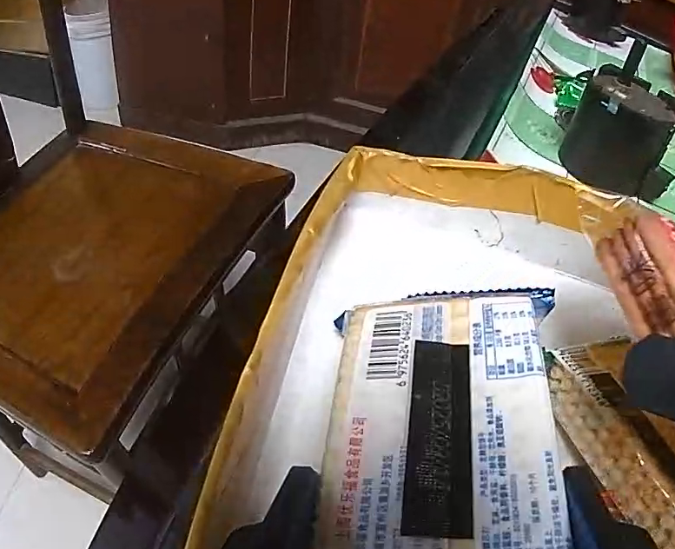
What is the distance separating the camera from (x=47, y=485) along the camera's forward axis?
2.719 ft

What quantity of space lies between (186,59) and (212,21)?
0.155 m

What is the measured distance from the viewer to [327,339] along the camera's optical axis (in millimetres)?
183

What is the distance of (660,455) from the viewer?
12.7 cm

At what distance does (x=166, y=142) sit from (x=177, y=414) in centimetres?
64.9

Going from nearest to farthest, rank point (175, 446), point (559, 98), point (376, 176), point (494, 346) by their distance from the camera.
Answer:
point (494, 346) < point (175, 446) < point (376, 176) < point (559, 98)

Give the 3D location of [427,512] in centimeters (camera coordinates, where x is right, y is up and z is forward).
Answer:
(1.7, -4.9, 10.1)

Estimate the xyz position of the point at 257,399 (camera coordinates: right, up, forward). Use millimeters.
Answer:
(-22, -33, 142)

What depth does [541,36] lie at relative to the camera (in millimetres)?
431

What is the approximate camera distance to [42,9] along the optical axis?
60.9 centimetres

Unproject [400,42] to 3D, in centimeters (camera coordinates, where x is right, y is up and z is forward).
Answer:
(14.0, 60.2, 128.3)

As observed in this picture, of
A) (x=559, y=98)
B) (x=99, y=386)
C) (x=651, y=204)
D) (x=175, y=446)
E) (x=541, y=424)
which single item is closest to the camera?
(x=541, y=424)

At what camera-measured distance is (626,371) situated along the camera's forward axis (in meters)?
0.117

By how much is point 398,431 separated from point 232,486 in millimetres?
45

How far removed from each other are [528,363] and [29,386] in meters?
0.501

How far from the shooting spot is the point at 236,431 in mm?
126

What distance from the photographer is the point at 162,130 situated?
62.13 inches

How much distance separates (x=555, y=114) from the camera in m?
0.334

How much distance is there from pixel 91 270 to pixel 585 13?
1.968 feet

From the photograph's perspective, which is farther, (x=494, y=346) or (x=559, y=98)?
(x=559, y=98)

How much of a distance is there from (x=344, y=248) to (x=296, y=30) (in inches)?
51.63

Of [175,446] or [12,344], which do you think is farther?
[12,344]

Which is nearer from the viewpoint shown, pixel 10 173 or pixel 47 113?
pixel 10 173
